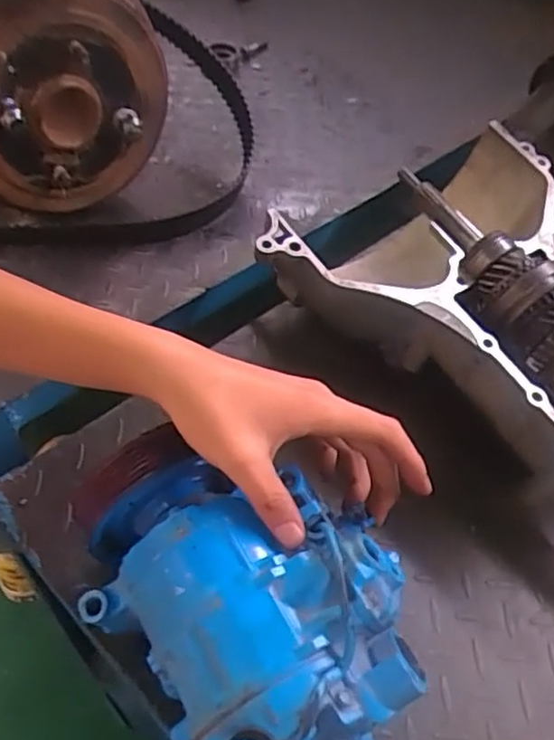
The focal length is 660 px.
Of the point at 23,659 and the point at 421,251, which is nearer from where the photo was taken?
the point at 421,251

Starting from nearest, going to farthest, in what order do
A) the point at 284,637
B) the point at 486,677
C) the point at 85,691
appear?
the point at 284,637, the point at 486,677, the point at 85,691

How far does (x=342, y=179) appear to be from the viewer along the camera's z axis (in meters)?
0.81

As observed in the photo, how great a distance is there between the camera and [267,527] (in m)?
0.38

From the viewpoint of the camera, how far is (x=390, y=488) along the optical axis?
404 mm

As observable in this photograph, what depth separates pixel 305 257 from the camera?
51.3 centimetres

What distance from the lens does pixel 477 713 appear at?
1.401 feet

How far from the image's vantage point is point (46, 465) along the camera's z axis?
0.51 meters

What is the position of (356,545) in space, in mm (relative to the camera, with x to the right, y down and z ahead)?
(44, 97, 356)

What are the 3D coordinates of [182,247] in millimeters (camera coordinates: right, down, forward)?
(-99, -126, 706)

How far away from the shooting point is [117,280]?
0.67 metres

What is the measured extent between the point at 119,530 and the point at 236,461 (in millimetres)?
105

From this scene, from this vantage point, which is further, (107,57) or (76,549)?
(107,57)

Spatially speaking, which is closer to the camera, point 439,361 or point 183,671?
point 183,671

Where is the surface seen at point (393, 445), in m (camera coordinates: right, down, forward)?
(0.068, 0.044, 0.383)

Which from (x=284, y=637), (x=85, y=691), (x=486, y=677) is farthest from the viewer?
(x=85, y=691)

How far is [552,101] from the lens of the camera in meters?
0.71

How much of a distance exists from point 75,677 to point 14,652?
0.11m

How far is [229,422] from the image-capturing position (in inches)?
14.53

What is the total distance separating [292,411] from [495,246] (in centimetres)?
24.9

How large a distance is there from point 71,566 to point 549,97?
2.153ft

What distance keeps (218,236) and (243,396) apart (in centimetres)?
38.4

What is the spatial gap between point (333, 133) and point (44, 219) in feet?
1.29
